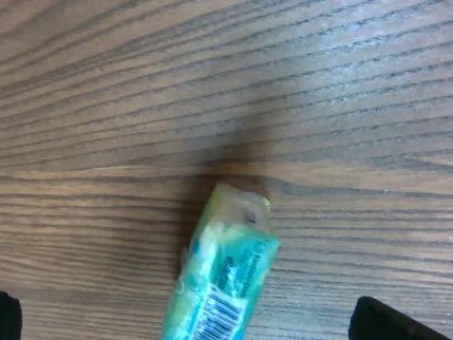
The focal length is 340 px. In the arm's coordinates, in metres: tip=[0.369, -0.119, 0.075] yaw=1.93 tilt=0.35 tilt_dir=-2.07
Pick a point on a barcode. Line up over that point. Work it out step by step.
Barcode: pixel (216, 325)
Spot straight below the gripper: (199, 266)
Gap right in the picture ≈ 0.007 m
Gap up in the picture ≈ -0.025 m
Picture right, in the arm's axes = (cos(yaw), sin(yaw)) = (cos(1.93), sin(1.93)) = (-0.352, 0.936)
Picture up, in the arm's axes = (-sin(yaw), cos(yaw)) = (-0.936, -0.352)
Move = gap right * picture right + gap up * picture up = 0.007 * (-0.352, 0.936) + (-0.025) * (-0.936, -0.352) = (0.021, 0.015) m
New position = tip + move = (0.369, -0.119) + (0.021, 0.015) = (0.390, -0.104) m
Distance to move = sqrt(0.021^2 + 0.015^2) = 0.026 m
Lined up before the move (within 0.02 m)? 0.026 >= 0.02, so no
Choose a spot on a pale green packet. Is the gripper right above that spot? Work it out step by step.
Pale green packet: pixel (233, 247)
Spot straight below the gripper: (199, 266)
Gap right in the picture ≈ 0.012 m
Gap up in the picture ≈ 0.008 m
Picture right, in the arm's axes = (cos(yaw), sin(yaw)) = (cos(1.93), sin(1.93)) = (-0.352, 0.936)
Picture up, in the arm's axes = (-sin(yaw), cos(yaw)) = (-0.936, -0.352)
Move = gap right * picture right + gap up * picture up = 0.012 * (-0.352, 0.936) + 0.008 * (-0.936, -0.352) = (-0.012, 0.008) m
New position = tip + move = (0.369, -0.119) + (-0.012, 0.008) = (0.357, -0.111) m
Distance to move = sqrt((-0.012)^2 + 0.008^2) = 0.014 m
Lined up (within 0.02 m)? 0.014 < 0.02, so yes
